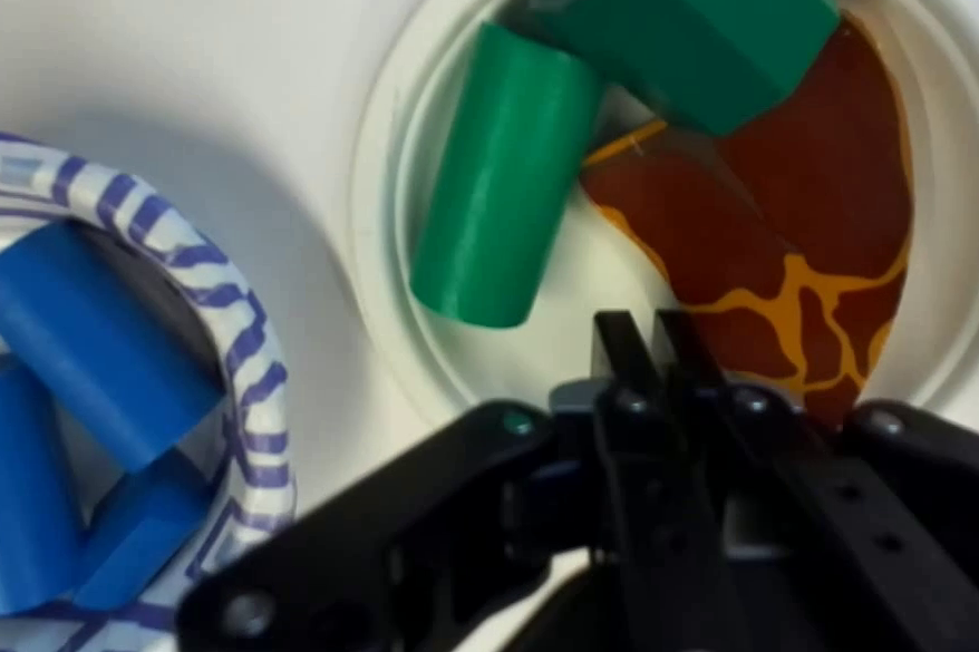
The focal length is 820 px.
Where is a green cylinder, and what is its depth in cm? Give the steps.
Location: (517, 140)
Opposite edges: (466, 321), (546, 46)
Apparent span = √((546 - 466)² + (321 - 46)²) = 286 px
True span ≈ 6.2 cm
Depth = focal length × true span / apparent span = 820 × 6.2 / 286 = 17.8 cm
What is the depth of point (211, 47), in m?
0.209
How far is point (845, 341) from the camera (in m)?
0.190
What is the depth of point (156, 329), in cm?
20.1
